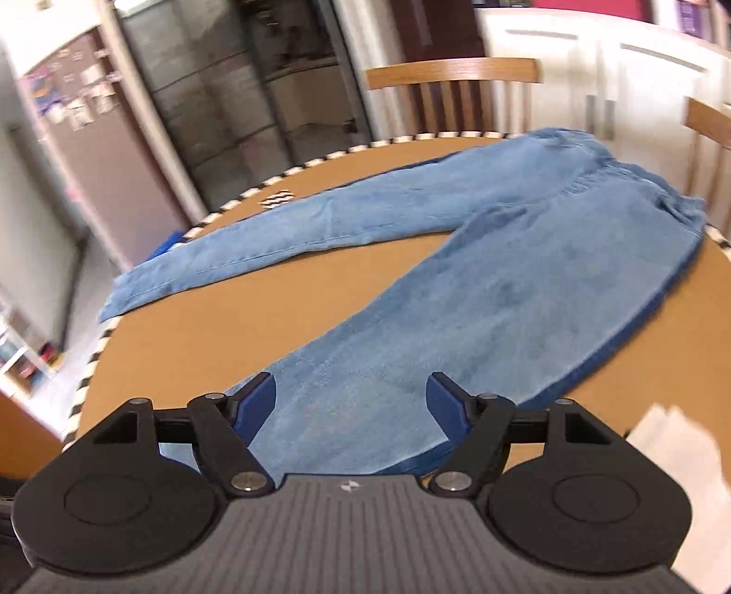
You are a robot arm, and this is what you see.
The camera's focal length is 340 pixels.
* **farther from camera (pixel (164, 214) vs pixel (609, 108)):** pixel (164, 214)
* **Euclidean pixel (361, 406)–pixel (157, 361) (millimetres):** 257
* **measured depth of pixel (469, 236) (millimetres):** 345
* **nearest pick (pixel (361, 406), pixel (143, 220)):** pixel (361, 406)
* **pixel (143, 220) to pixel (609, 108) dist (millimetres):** 2192
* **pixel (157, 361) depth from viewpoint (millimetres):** 343
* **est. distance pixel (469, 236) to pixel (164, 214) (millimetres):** 1855
